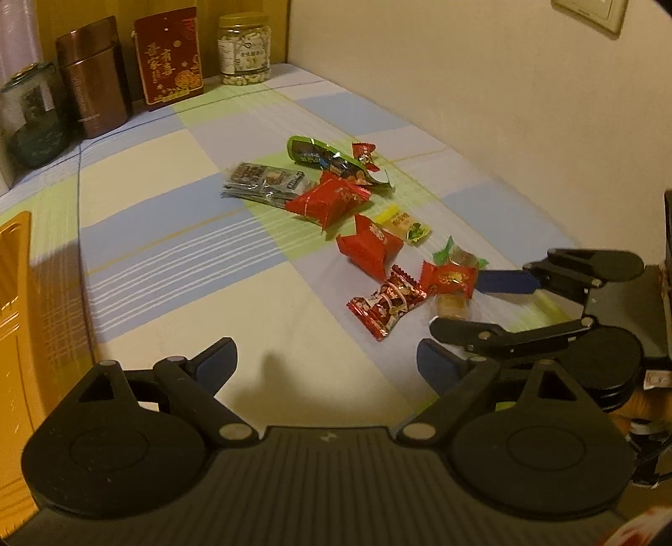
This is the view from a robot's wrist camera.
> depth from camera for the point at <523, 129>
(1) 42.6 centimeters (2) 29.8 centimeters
2
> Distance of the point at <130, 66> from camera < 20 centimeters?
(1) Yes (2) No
2
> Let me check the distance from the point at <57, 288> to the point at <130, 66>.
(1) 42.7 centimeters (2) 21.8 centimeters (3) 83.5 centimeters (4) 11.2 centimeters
1
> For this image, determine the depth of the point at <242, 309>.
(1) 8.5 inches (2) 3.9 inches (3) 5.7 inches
1
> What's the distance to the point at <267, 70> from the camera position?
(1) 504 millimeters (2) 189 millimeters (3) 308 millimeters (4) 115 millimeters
1
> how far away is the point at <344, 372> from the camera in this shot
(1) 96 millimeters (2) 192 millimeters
2
